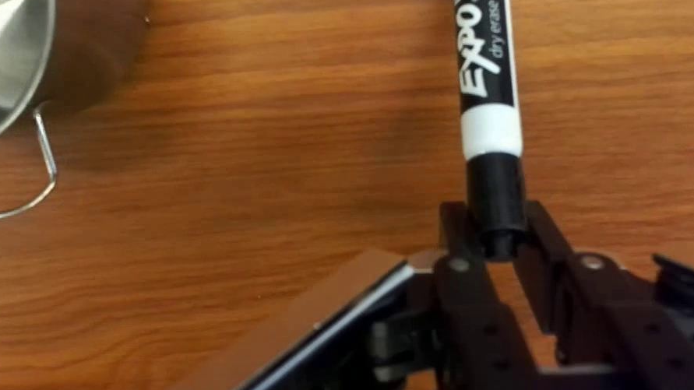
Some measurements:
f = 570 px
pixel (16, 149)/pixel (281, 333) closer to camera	Pixel (281, 333).
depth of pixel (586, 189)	23.0 cm.
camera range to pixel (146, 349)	26.4 cm.
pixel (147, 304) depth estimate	25.8 cm.
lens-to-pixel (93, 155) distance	23.8 cm.
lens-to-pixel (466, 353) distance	9.0 cm.
